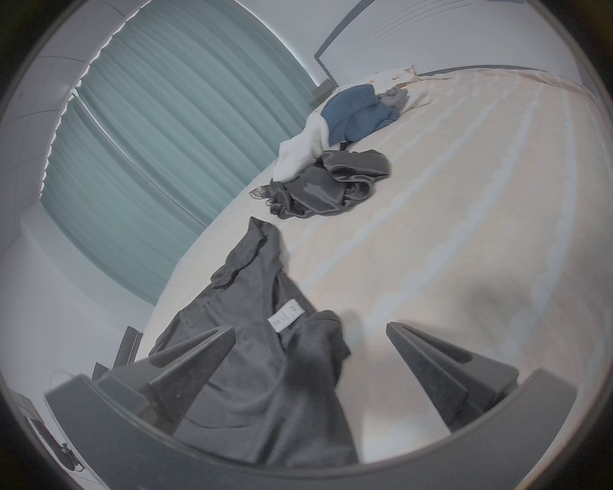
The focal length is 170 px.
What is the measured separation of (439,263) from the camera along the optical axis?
0.101 metres

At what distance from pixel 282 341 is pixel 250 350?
0.147 feet

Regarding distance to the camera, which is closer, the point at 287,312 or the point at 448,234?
the point at 448,234

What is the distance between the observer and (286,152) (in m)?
0.304

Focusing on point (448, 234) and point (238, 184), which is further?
point (238, 184)

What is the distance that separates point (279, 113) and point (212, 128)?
0.594 meters

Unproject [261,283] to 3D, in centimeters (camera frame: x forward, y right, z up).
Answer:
(21.7, -6.0, -5.1)

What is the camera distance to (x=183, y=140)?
41.98 inches

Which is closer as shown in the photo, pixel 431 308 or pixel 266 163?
pixel 431 308

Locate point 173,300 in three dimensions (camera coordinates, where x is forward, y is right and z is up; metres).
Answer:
(0.549, -0.548, -0.229)

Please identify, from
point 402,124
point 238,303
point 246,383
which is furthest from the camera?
point 402,124

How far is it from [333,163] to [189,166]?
1.581 meters

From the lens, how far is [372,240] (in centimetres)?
15.6

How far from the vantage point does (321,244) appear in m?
0.199

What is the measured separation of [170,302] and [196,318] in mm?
481

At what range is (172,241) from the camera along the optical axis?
58.79 inches

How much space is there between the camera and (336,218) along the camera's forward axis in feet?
0.698

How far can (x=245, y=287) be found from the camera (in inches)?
9.47

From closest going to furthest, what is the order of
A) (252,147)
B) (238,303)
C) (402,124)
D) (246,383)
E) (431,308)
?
1. (431,308)
2. (246,383)
3. (238,303)
4. (402,124)
5. (252,147)

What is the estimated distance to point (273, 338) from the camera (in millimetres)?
145

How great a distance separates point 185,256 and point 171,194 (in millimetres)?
657

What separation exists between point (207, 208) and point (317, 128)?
1.529m

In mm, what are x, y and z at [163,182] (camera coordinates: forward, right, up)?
(1180, -1330, 585)
